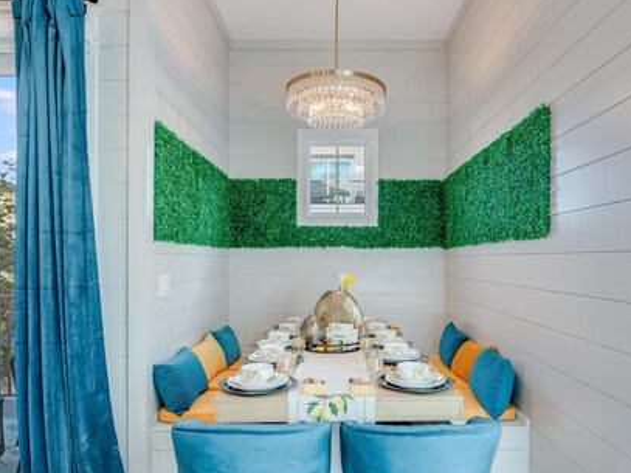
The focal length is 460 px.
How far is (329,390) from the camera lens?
1.87 m

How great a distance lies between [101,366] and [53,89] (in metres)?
1.30

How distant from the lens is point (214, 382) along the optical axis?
2.92 meters

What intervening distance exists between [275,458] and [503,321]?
172 cm

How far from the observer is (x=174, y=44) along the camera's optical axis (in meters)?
2.89

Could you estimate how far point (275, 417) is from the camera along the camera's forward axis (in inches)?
70.0

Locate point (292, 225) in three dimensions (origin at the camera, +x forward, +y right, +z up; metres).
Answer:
(4.18, -0.20, 0.09)

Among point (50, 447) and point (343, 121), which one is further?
point (343, 121)

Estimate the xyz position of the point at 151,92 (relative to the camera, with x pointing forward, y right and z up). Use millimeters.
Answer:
(2510, -839, 734)

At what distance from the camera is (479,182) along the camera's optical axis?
304 cm

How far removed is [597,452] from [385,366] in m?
0.94

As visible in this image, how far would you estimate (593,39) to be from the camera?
177 centimetres

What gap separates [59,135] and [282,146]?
7.34 ft

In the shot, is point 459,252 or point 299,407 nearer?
point 299,407

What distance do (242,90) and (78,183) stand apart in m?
2.38

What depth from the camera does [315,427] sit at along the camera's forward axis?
1.56 meters

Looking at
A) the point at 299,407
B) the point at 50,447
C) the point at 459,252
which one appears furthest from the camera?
the point at 459,252

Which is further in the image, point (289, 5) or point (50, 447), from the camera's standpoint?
point (289, 5)

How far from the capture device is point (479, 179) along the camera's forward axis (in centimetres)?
304

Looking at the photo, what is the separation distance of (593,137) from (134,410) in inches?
95.0

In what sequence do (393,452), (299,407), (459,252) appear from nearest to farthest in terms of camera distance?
(393,452)
(299,407)
(459,252)

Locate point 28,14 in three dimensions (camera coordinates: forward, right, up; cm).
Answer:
(235, -134, 103)

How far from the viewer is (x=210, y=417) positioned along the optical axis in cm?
237
